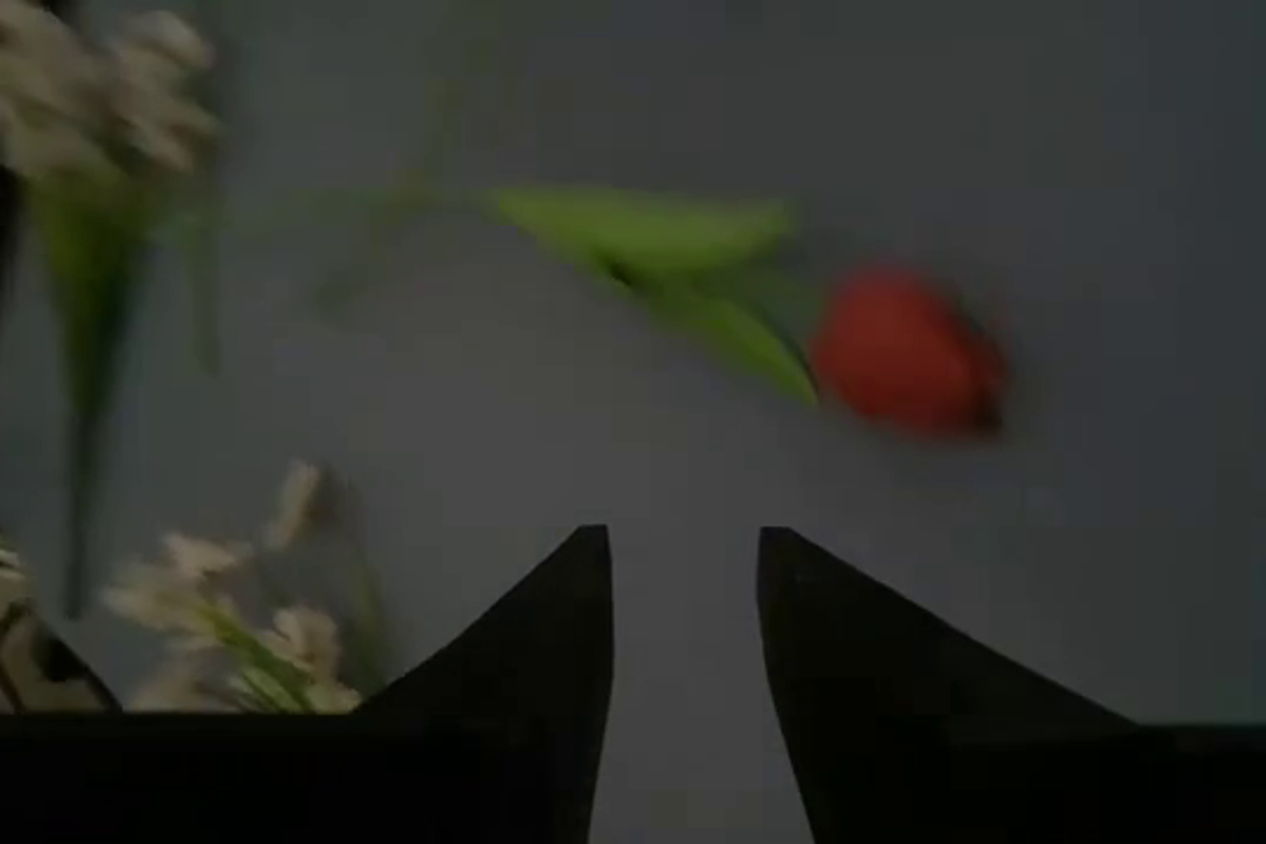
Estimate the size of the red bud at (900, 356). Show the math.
Real size: about 4.9 cm
Edges: (835, 295), (983, 433)
Size in pixels = sqrt((983 - 835)^2 + (433 - 295)^2) = 202 px
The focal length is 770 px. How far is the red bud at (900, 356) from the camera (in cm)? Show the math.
Depth = focal length * real size / size in pixels = 770 * 4.9 / 202 = 18.7 cm
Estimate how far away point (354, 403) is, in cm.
30.8
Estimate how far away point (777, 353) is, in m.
0.21
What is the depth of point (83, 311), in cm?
39.4
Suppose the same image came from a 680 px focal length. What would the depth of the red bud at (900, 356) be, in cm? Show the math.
Depth = focal length * real size / size in pixels = 680 * 4.9 / 202 = 16.5 cm
